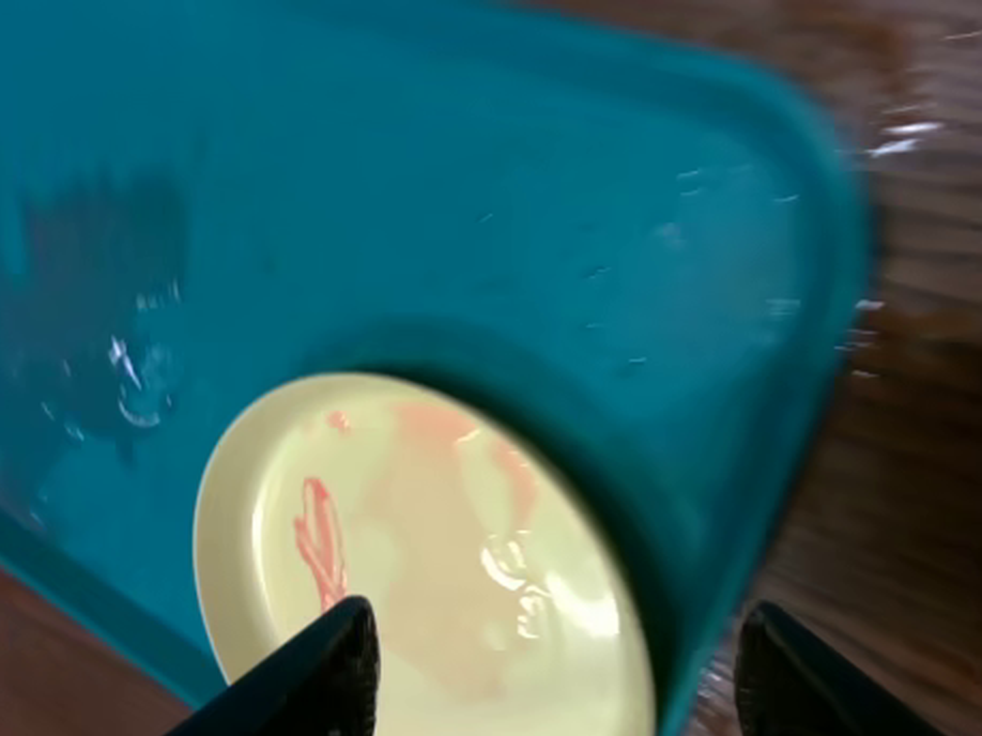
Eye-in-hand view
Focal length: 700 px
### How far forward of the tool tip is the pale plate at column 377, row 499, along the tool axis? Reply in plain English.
Around 14.1 centimetres forward.

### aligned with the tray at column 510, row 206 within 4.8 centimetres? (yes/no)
Yes.

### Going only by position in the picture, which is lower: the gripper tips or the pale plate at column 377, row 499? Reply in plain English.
In the picture, the gripper tips appear lower than the pale plate at column 377, row 499.

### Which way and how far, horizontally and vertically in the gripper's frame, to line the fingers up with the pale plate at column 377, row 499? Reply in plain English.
The gripper should go 6.6 centimetres left and 7.3 centimetres down.

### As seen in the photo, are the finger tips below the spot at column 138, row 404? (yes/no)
Yes.

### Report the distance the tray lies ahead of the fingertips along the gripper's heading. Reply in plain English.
13.8 centimetres along the approach axis.

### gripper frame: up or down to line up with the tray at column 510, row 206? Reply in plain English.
In the tool frame, the vertical direction toward the tray at column 510, row 206 is up.

